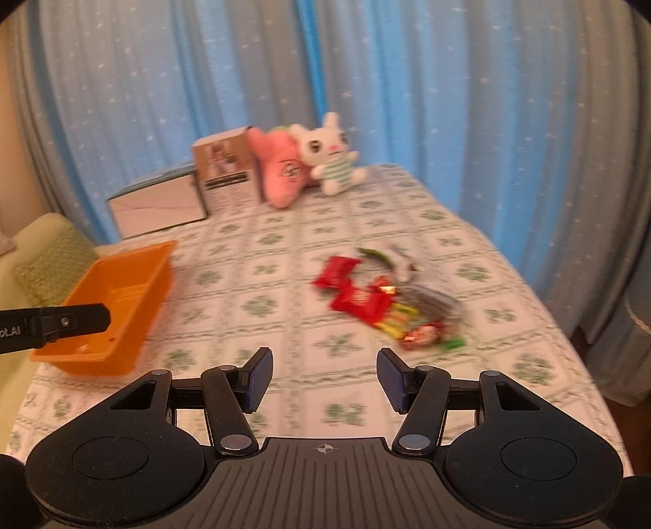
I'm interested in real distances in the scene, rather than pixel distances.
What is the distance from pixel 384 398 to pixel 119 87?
1.32 meters

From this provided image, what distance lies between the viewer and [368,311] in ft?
1.17

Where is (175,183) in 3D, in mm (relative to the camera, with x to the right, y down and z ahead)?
(-359, -235, 643)

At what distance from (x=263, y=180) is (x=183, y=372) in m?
0.51

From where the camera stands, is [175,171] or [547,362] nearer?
[547,362]

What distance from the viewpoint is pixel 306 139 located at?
0.63 meters

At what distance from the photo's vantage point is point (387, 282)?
1.285 feet

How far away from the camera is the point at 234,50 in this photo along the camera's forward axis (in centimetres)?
71.3

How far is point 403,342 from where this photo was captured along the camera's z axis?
0.32 m

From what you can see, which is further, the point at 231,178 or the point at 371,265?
the point at 231,178

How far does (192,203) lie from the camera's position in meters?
0.68

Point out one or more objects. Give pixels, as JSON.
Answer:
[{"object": "green sofa", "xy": [44, 248]}]

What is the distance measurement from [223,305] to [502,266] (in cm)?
42.1

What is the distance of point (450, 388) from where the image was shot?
82 mm

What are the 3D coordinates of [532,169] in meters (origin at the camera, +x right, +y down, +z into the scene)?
(0.694, -0.372, 0.791)

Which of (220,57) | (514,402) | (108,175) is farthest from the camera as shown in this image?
(108,175)

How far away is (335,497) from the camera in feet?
0.14

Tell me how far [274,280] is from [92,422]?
411mm
